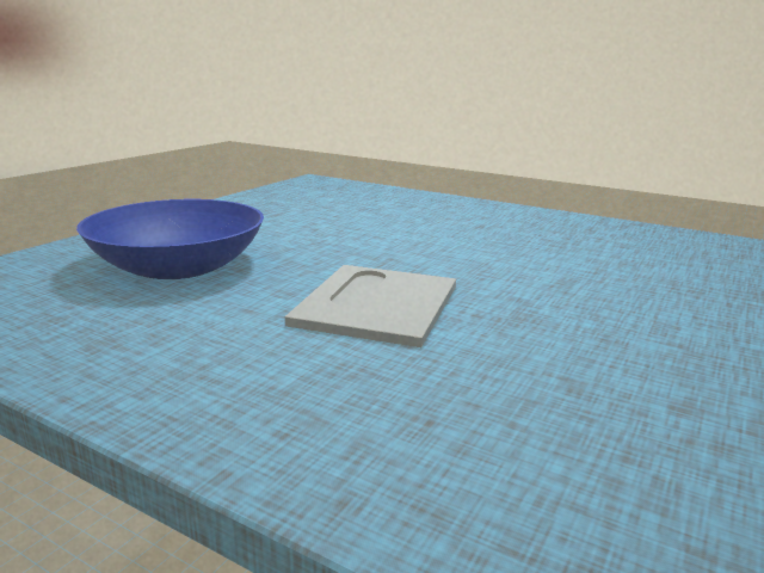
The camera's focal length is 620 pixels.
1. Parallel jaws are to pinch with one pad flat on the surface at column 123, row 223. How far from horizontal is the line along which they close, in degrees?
33
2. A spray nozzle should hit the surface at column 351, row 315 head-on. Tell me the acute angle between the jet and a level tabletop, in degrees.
90
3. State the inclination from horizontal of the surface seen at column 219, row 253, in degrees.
55
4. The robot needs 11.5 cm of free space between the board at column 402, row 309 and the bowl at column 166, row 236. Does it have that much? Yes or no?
no
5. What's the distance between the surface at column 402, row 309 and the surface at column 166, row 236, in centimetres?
28.3
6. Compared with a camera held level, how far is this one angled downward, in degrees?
21
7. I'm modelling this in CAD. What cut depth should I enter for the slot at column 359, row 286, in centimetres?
0.5
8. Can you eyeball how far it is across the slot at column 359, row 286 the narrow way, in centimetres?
2.9
